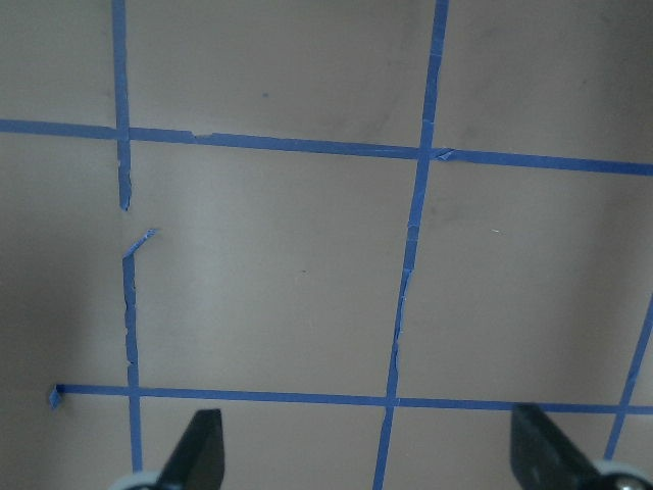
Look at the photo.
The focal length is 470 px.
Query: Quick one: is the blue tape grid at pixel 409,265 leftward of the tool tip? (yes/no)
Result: No
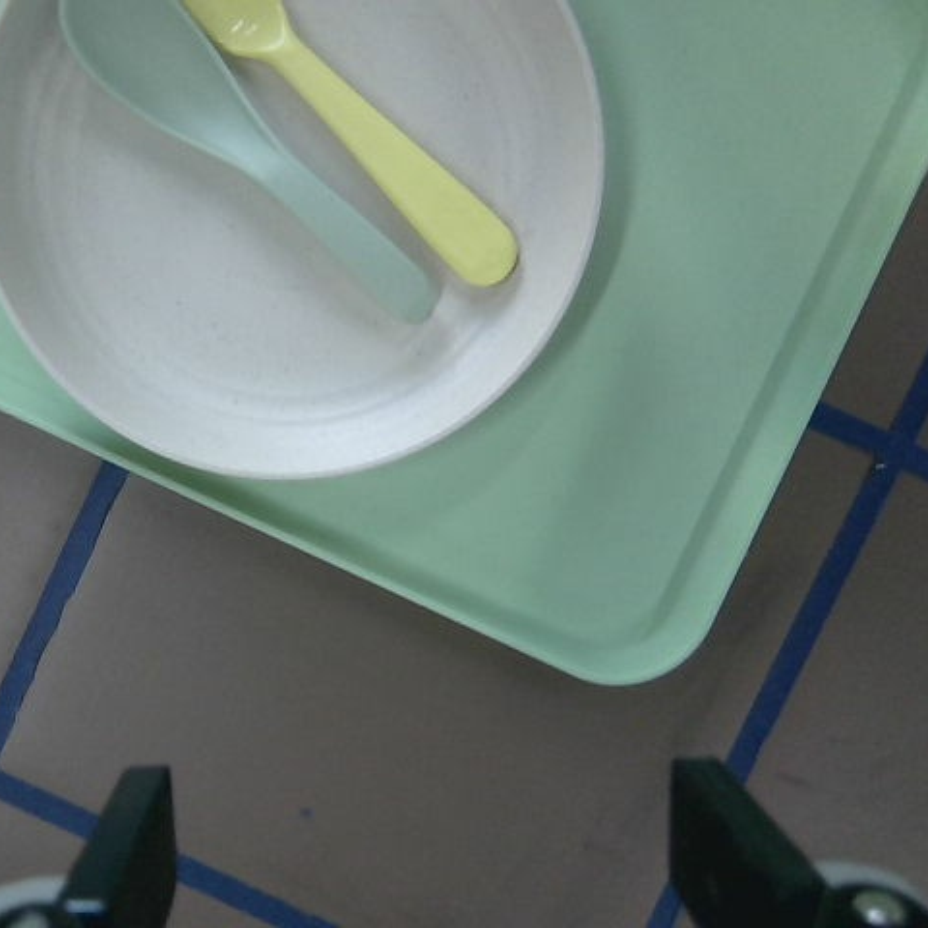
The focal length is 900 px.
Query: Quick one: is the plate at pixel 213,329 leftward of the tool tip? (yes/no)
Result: Yes
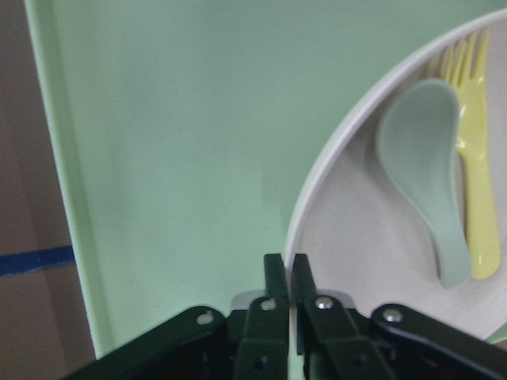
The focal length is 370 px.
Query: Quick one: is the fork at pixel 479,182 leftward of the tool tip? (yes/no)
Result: No
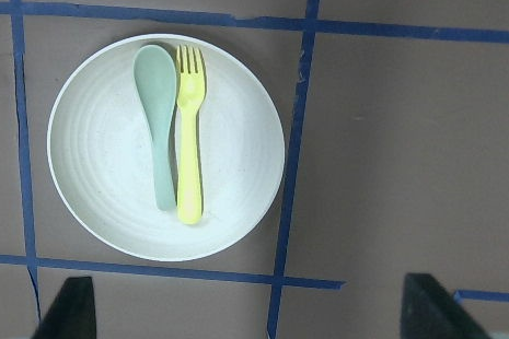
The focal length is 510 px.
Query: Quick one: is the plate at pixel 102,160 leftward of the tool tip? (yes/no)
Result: Yes
